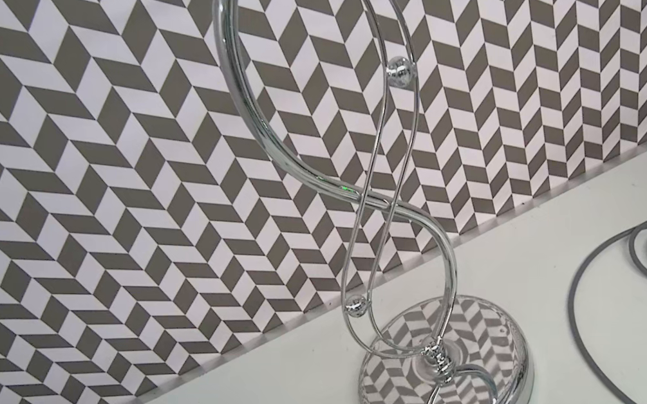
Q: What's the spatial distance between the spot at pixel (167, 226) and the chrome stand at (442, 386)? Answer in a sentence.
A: The vector from the spot at pixel (167, 226) to the chrome stand at (442, 386) has a length of 277 mm.
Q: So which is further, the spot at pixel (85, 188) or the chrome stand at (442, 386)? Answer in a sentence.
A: In this photo, of the spot at pixel (85, 188) and the chrome stand at (442, 386), the more distant one is the spot at pixel (85, 188).
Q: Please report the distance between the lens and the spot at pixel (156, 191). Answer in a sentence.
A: In camera coordinates, the spot at pixel (156, 191) has a depth of 415 mm.
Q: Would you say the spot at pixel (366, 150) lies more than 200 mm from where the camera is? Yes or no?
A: Yes.
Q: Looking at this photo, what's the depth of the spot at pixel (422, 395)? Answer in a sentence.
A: Seen from the camera, the spot at pixel (422, 395) lies at a depth of 316 mm.
